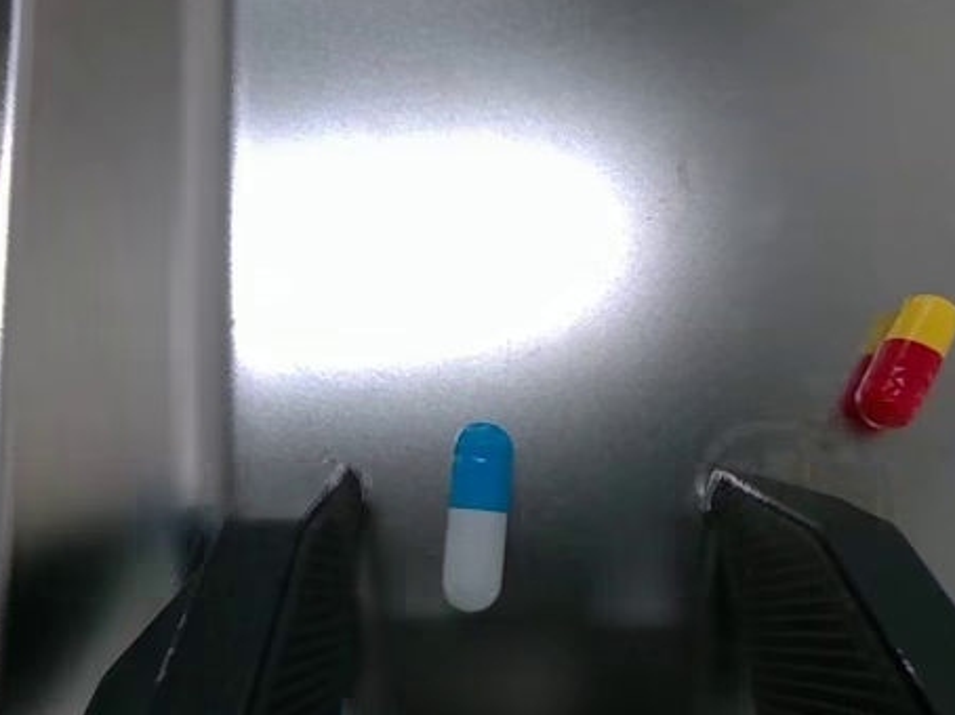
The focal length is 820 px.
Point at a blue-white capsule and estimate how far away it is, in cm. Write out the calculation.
Location: (484, 451)
Endpoints: (469, 611), (487, 422)
Span in pixels = sqrt((487 - 469)^2 + (611 - 422)^2) = 190 px
Actual span ≈ 2.4 cm
Depth = focal length * actual span / span in pixels = 820 * 2.4 / 190 = 10.4 cm
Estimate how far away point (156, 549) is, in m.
0.10
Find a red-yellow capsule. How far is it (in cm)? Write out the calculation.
Location: (897, 385)
Endpoints: (874, 427), (939, 297)
Span in pixels = sqrt((939 - 874)^2 + (427 - 297)^2) = 145 px
Actual span ≈ 1.9 cm
Depth = focal length * actual span / span in pixels = 820 * 1.9 / 145 = 10.7 cm
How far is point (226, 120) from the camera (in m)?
0.11
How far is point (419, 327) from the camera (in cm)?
10.9
